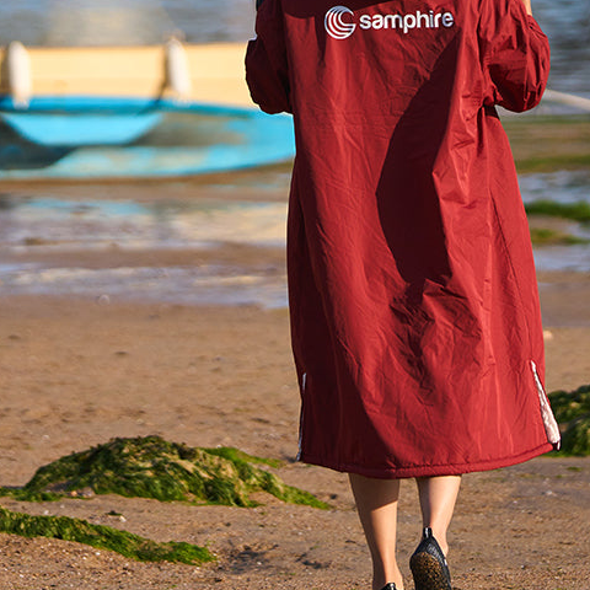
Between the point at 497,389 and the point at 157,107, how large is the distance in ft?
36.8

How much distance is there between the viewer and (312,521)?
18.0ft

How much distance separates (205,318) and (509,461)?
5817mm

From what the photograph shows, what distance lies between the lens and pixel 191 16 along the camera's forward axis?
31038 mm

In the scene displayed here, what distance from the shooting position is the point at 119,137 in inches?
592

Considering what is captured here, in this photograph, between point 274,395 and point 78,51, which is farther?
point 78,51

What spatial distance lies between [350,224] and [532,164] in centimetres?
1280

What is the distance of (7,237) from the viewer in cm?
1264

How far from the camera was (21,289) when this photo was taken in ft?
34.6

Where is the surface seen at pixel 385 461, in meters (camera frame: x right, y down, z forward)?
(0.19, 0.35, 3.84)

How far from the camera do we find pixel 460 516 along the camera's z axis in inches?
217

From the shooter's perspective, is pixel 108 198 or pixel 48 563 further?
pixel 108 198

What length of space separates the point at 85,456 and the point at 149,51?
30.7 feet

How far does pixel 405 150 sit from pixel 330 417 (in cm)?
59

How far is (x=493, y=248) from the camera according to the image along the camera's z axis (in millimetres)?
3920

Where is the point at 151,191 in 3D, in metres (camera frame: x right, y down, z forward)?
(-1.18, -0.86, 14.97)

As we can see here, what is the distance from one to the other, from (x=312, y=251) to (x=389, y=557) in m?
0.76

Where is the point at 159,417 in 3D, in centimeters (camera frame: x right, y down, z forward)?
(-52, 47, 696)

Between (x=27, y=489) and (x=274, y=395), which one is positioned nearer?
(x=27, y=489)

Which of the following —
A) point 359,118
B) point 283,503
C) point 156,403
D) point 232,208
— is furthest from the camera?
point 232,208

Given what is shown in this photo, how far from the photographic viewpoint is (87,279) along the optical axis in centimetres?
1096

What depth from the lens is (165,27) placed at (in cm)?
2972

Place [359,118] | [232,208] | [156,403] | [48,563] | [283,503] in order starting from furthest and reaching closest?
[232,208] → [156,403] → [283,503] → [48,563] → [359,118]
